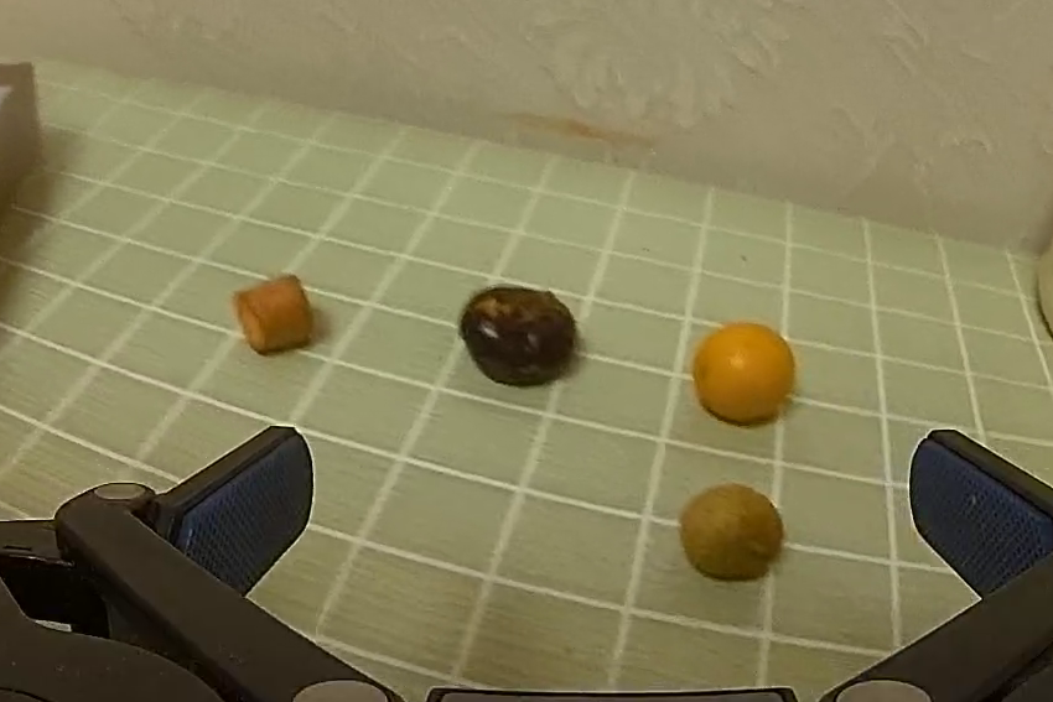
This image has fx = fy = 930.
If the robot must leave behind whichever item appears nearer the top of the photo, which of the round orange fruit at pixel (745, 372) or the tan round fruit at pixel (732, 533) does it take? The tan round fruit
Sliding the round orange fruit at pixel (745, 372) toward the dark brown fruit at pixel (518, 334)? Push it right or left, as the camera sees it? Left
